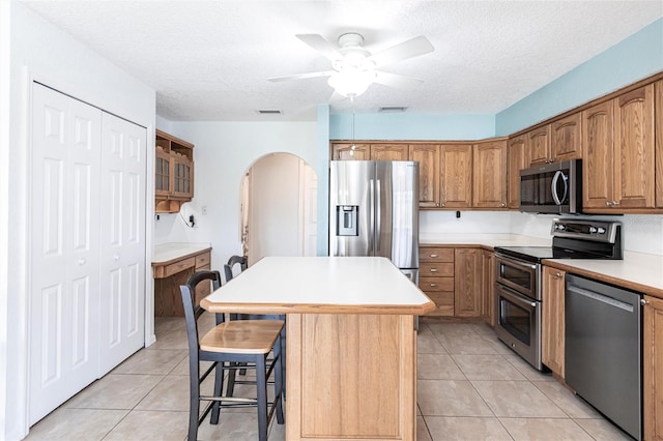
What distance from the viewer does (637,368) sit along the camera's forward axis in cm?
199

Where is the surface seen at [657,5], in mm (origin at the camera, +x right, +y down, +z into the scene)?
(1894, -1250, 2238)

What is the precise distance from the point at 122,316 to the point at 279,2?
8.73 ft

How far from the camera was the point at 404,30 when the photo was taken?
250 centimetres

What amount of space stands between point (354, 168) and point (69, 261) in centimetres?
259

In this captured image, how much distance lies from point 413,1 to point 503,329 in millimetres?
2872

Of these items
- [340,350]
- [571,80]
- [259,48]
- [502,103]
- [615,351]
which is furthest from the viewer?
[502,103]

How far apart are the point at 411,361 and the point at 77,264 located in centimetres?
228

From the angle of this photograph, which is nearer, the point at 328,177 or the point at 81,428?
the point at 81,428

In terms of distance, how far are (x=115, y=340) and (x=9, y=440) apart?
103 centimetres

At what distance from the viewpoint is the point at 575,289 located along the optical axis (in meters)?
2.52

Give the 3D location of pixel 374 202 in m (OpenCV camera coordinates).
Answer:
(0.45, -0.19, 4.04)

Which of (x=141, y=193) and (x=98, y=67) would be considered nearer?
(x=98, y=67)

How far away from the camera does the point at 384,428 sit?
5.97 feet

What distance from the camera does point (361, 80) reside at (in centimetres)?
233

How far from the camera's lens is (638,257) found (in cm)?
276

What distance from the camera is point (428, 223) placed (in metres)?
4.89

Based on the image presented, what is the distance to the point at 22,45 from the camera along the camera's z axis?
2.19m

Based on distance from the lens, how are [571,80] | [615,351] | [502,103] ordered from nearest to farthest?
[615,351], [571,80], [502,103]

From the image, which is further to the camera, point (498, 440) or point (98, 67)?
point (98, 67)

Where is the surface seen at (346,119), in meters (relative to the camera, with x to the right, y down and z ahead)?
(0.18, -1.24, 4.72)

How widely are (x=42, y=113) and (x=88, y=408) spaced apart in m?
1.86

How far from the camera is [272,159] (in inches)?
264
